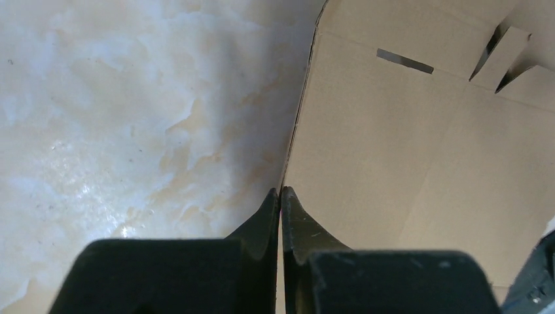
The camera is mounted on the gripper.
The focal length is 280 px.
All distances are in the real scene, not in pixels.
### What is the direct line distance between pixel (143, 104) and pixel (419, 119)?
6.7 inches

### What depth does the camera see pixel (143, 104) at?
6.4 inches

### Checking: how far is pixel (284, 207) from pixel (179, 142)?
3.6 inches

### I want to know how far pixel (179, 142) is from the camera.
6.9 inches

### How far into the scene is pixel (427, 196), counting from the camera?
8.1 inches

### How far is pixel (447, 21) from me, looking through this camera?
6.7 inches

